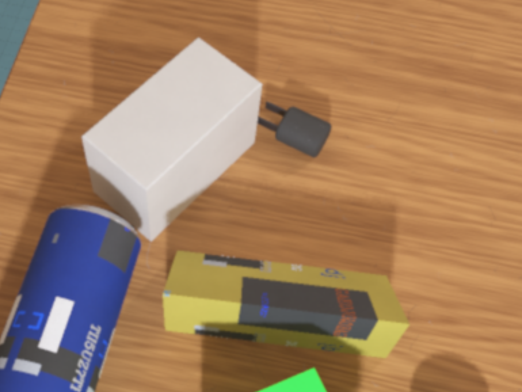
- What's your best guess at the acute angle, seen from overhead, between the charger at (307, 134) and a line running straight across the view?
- 28 degrees
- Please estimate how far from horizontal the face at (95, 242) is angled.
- 18 degrees
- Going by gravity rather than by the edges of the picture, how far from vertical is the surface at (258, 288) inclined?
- 41 degrees
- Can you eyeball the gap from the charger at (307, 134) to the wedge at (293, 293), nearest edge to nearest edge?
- 69 mm
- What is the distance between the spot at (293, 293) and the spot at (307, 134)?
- 111 mm
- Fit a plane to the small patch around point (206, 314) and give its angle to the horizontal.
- 90 degrees
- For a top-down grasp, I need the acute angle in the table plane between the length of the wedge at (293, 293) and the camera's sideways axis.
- 5 degrees
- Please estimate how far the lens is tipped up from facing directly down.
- 28 degrees
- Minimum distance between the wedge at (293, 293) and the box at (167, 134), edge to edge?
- 15 mm
